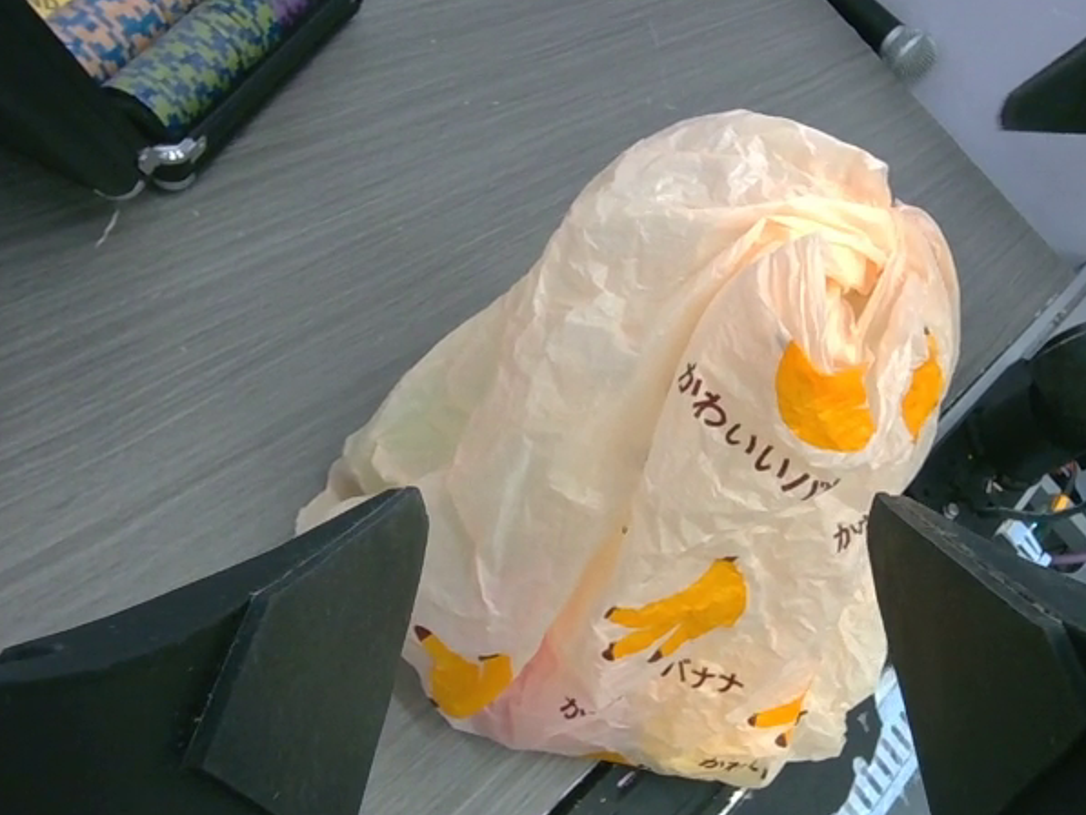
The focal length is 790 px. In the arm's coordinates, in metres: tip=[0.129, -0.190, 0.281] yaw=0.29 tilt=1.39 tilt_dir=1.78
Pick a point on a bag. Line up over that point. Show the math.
Bag: at (650, 432)
Going straight down, the gripper lands at: (461, 677)
Gap right in the image ≈ 0.030 m
Gap up in the image ≈ 0.055 m
Image right, in the arm's axes = (cos(yaw), sin(yaw)) = (cos(0.29), sin(0.29)) = (0.958, 0.286)
Image up, in the arm's axes = (-sin(yaw), cos(yaw)) = (-0.286, 0.958)
Move = gap right · image right + gap up · image up = 0.030 · (0.958, 0.286) + 0.055 · (-0.286, 0.958) = (0.013, 0.061) m
Target = tip + move = (0.129, -0.190) + (0.013, 0.061) = (0.142, -0.129) m
Length of the move = √(0.013² + 0.061²) = 0.062 m
Lined up to begin with (within 0.02 m)? 0.062 ≥ 0.02, so no
